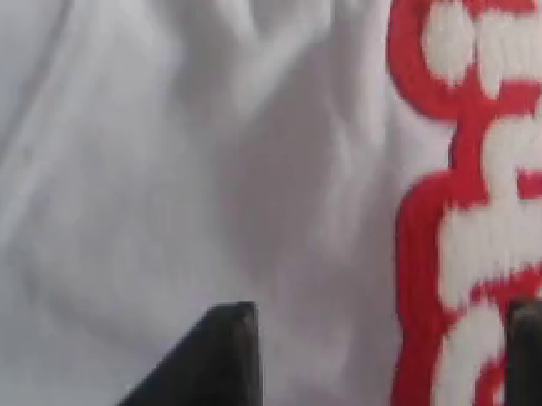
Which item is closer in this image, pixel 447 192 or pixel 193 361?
pixel 193 361

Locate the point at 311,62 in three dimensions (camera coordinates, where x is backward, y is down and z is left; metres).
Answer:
(-0.201, -0.035, -0.010)

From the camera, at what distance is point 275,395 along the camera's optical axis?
19.8 centimetres

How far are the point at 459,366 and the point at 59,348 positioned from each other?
0.303ft

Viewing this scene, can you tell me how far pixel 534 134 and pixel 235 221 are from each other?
8.9cm

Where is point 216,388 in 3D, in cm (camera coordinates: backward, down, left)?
(-9.5, 2.1, 0.6)

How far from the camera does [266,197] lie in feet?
0.663

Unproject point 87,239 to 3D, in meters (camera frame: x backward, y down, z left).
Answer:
(-0.194, 0.008, 0.041)

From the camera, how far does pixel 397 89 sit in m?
0.201

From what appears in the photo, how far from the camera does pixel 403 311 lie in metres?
0.200

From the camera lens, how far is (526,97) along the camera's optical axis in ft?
0.735

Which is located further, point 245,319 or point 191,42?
point 191,42

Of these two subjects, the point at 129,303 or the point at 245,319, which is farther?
the point at 129,303

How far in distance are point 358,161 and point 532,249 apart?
0.058 metres

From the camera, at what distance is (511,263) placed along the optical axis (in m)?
0.214

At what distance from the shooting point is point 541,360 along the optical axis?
9.5 centimetres

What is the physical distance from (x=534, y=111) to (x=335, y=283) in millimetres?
79

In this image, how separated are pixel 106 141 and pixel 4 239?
0.029 metres

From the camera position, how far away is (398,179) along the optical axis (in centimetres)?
20.2

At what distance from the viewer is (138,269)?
201 mm

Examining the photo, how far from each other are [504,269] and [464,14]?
0.223 feet
